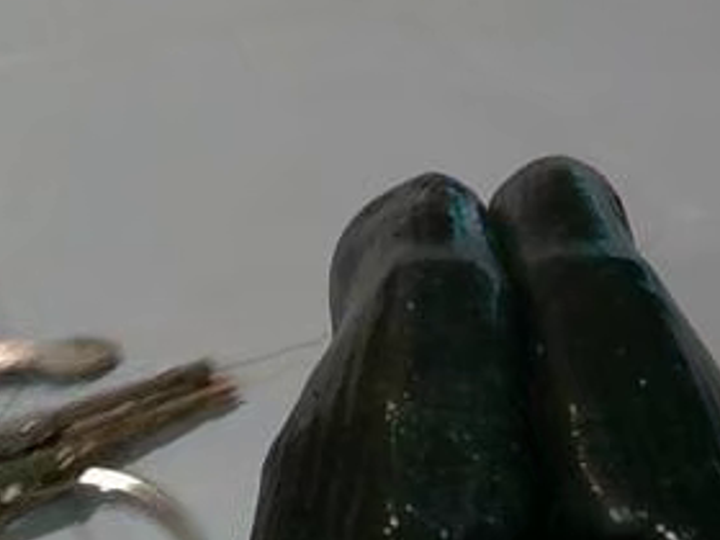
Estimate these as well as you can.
- Am I right that pixel (114, 201) is closer to the camera than pixel (664, 75), or not?
- Yes
- Which one is closer to the lens, pixel (204, 510) or pixel (495, 3), in this image?
- Pixel (204, 510)
- I want the one farther from the camera, pixel (672, 83) or pixel (45, 294).
- Pixel (672, 83)
- How far off is pixel (294, 27) from whoever took this picture (cm)?
- Roughly 26.7 centimetres
- If you measured straight from pixel (45, 294) to pixel (672, 83) with a ruler, what would you get (cm)?
- Roughly 14.9 centimetres
